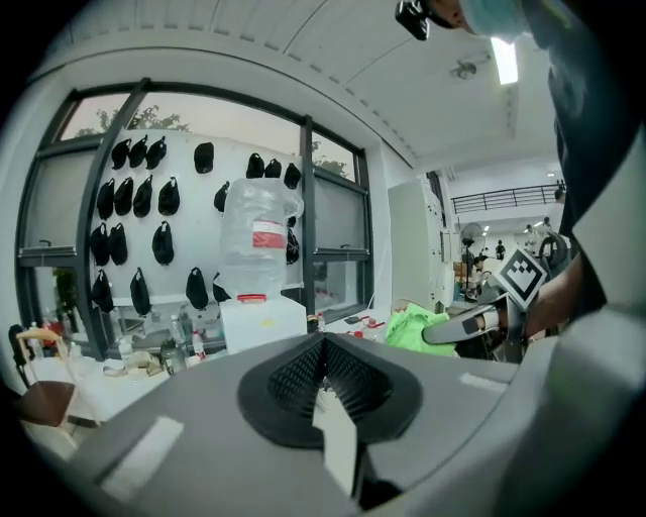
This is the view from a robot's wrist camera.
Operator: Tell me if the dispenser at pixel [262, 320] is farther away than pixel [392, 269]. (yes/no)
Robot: no
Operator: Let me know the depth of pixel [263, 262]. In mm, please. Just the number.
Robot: 506
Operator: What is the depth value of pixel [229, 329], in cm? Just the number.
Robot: 39.1
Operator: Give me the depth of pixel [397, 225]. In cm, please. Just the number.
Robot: 156.6
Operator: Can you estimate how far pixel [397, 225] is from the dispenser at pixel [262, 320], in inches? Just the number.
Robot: 63.4
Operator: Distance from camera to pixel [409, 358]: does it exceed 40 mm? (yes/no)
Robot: yes
